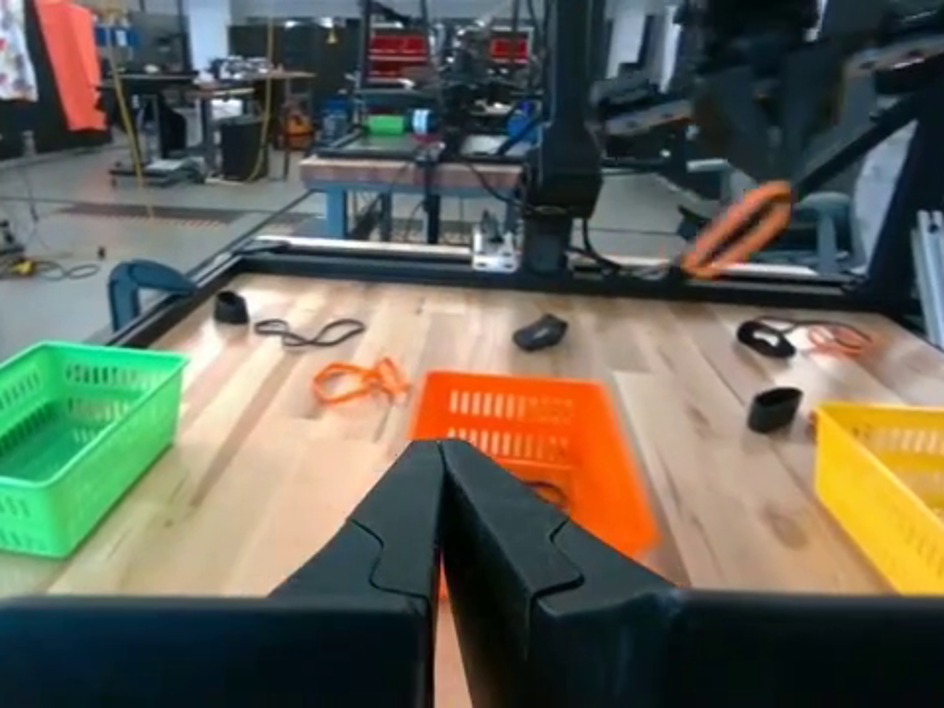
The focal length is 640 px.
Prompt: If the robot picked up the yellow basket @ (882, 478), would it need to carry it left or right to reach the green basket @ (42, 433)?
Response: left

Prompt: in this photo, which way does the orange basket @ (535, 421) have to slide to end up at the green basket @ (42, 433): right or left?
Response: left

